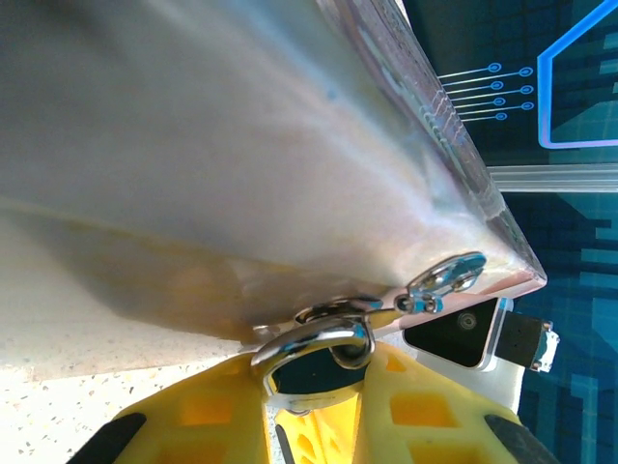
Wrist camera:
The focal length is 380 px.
* **Euclidean the surface at x=612, y=304–the padlock at x=312, y=339:** 73.6 centimetres
* **the surface at x=470, y=24 depth from viewpoint:** 49.0 centimetres
* **the padlock at x=312, y=339 camera depth:** 7.1 centimetres
* **Euclidean distance the surface at x=76, y=398 to the surface at x=415, y=421:** 16.5 centimetres
* **camera range to the surface at x=415, y=421:** 6.1 centimetres
